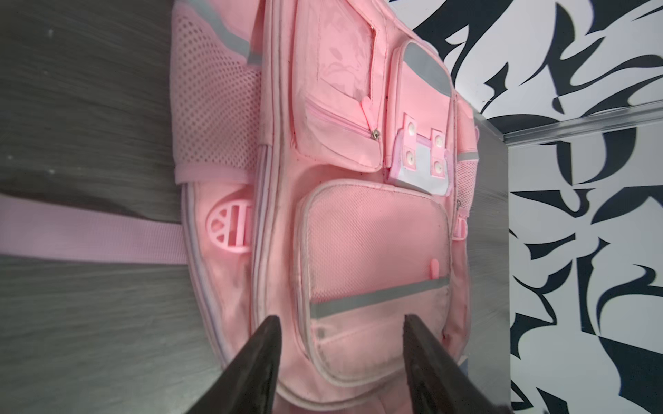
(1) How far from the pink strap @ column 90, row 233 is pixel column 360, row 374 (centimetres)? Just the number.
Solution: 21.2
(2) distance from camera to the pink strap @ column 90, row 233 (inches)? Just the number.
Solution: 5.4
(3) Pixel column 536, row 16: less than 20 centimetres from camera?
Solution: nope
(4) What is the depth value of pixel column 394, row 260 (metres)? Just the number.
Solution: 0.229
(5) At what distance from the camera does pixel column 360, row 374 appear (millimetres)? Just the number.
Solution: 195
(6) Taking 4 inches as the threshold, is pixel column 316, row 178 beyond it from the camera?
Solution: yep
